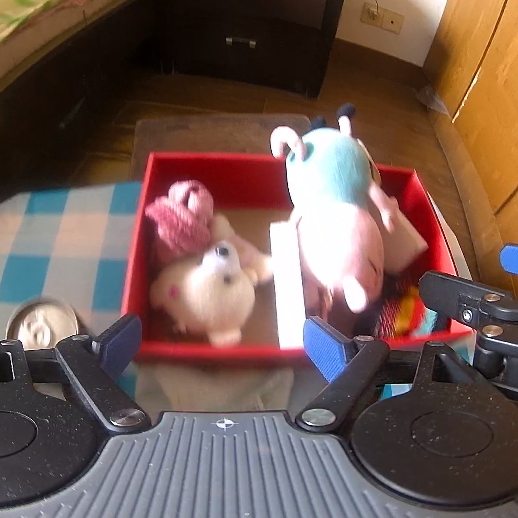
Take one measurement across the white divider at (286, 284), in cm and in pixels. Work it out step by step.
Actual size ≈ 2.0 cm
Edges: (274, 285), (302, 283)
Size in the image = √((302 − 274)² + (285 − 283)²) = 28 px
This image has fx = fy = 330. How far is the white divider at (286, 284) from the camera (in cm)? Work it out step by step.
Depth = focal length × actual size ÷ size in the image = 330 × 2.0 ÷ 28 = 23.6 cm
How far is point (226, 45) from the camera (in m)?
0.845
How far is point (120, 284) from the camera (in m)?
0.293
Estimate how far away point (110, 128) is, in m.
0.807
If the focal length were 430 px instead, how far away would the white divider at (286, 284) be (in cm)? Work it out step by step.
Depth = focal length × actual size ÷ size in the image = 430 × 2.0 ÷ 28 = 30.7 cm
